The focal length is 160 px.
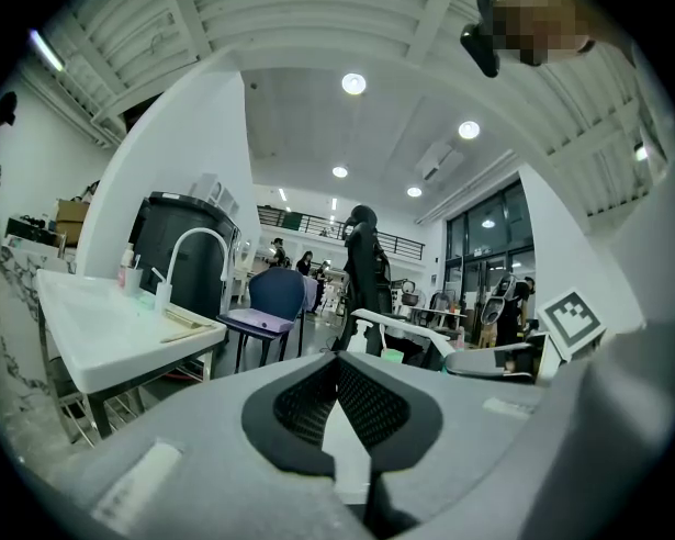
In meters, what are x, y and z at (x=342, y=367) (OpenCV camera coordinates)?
(0.003, 0.060, 0.094)

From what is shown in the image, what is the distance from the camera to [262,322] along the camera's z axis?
775 millimetres

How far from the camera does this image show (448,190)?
16.012 ft

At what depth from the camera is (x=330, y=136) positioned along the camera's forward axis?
4206 millimetres

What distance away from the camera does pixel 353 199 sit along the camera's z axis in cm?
643.9

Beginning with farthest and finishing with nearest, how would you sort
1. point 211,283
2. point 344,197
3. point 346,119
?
point 344,197
point 346,119
point 211,283

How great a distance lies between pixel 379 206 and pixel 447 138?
11.760ft

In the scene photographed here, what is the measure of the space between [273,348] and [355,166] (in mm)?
5799

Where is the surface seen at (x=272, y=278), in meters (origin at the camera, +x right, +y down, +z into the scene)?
(-0.476, 0.060, 1.173)

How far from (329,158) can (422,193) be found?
11.701 feet

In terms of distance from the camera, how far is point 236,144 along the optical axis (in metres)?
2.177

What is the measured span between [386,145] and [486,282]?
4.932 metres

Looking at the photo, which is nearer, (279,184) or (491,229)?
(491,229)

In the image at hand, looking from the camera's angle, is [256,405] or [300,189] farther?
[300,189]

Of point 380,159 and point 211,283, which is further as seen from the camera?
point 380,159

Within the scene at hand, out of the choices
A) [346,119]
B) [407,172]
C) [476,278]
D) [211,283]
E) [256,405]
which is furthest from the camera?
[407,172]

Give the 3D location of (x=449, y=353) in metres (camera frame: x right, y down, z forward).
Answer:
(0.142, 0.107, 0.174)

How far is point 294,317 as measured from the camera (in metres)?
1.092

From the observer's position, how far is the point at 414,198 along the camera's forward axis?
19.189 ft

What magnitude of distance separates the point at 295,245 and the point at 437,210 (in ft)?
17.653

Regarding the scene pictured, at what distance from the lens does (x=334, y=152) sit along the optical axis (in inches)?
186.33

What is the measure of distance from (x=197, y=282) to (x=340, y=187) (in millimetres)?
6422

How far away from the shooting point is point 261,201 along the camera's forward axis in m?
6.079
